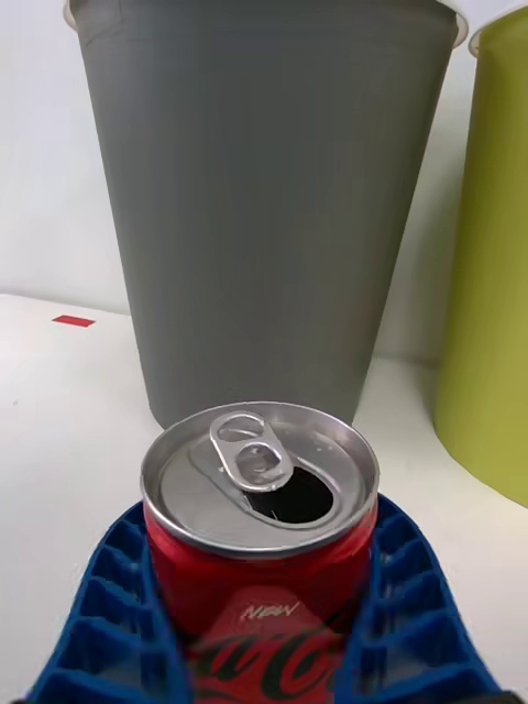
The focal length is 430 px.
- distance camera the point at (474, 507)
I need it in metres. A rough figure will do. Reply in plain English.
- Relative to the camera, the point at (474, 507) sits at a depth of 0.23 m.
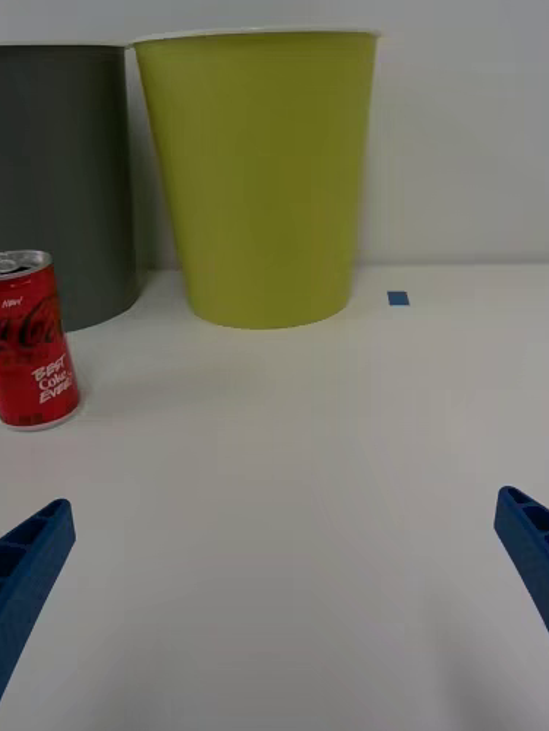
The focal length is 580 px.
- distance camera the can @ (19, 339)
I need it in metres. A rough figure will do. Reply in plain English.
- Relative to the camera, the can @ (19, 339) sits at a depth of 0.34 m.
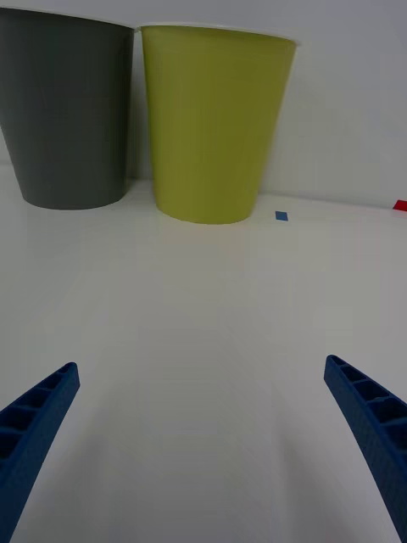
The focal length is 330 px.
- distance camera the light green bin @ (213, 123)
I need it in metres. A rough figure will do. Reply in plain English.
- Relative to the camera, the light green bin @ (213, 123) sits at a depth of 0.40 m.
